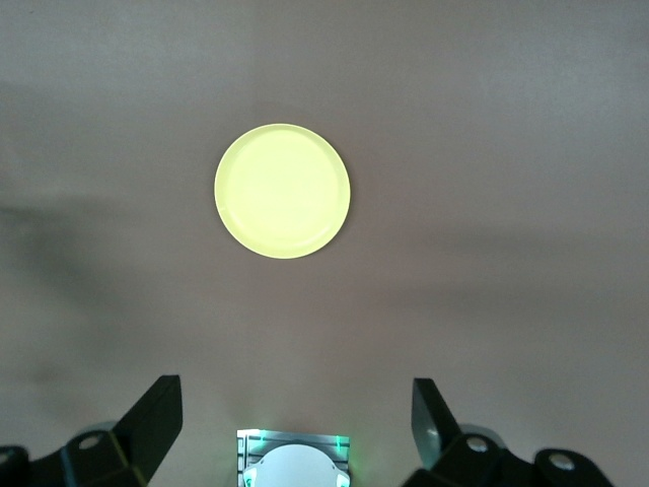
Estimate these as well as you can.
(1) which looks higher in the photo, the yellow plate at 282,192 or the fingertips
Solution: The yellow plate at 282,192 is higher in the photo.
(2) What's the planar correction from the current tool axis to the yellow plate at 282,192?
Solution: To center the yellow plate at 282,192 on the tool axis, the gripper moves 48 millimeters left and 88 millimeters up.
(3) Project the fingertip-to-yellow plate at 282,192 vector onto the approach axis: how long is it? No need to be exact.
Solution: The approach depth from the fingertips to the yellow plate at 282,192 is about 399 millimeters.
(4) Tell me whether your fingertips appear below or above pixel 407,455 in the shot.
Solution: The fingertips appear above pixel 407,455 in the shot.
